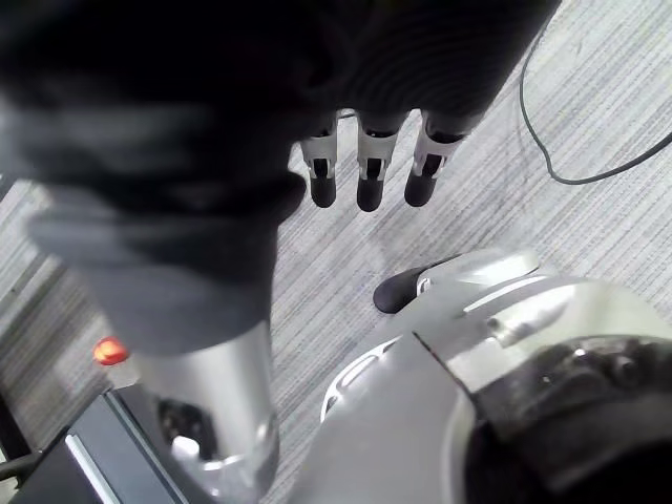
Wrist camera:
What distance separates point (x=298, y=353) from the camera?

Approximately 0.613 m

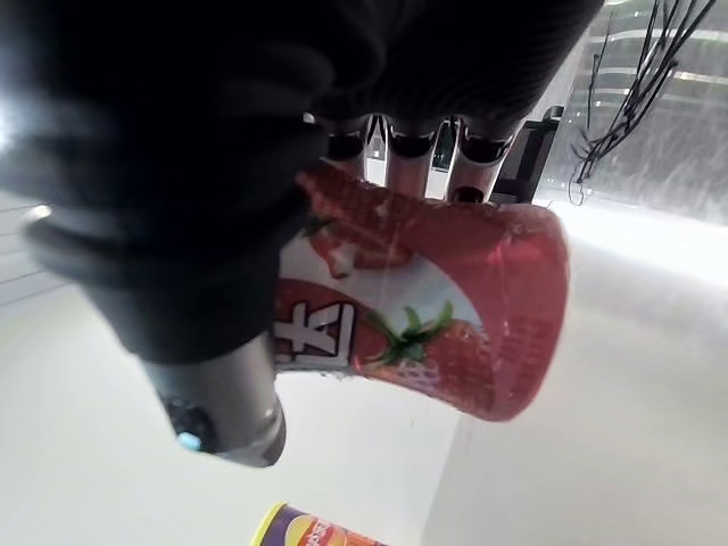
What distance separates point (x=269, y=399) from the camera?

Approximately 0.084 m

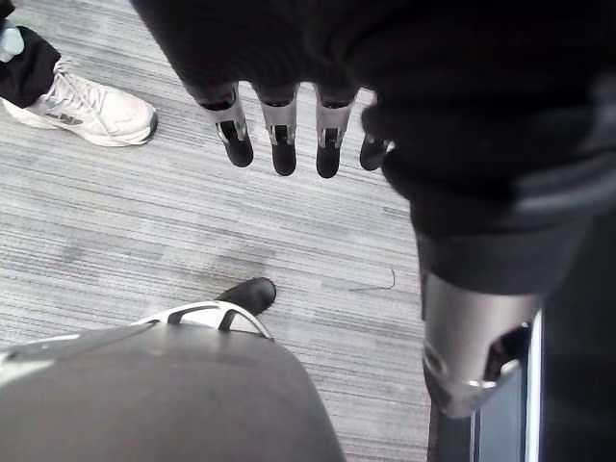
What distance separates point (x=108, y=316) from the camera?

Approximately 0.541 m

